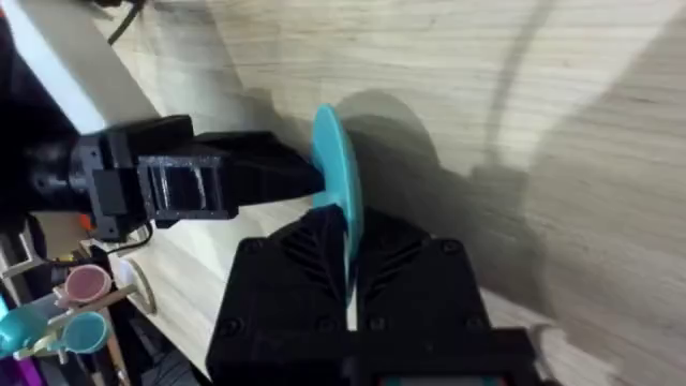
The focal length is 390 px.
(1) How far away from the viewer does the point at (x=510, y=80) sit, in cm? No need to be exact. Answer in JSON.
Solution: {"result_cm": 17}
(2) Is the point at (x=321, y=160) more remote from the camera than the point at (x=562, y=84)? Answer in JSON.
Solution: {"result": true}
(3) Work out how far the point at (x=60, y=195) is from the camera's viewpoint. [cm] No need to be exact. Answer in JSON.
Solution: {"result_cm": 25}
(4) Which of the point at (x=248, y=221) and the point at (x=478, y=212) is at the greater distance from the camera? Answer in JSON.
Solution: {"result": "point at (x=248, y=221)"}
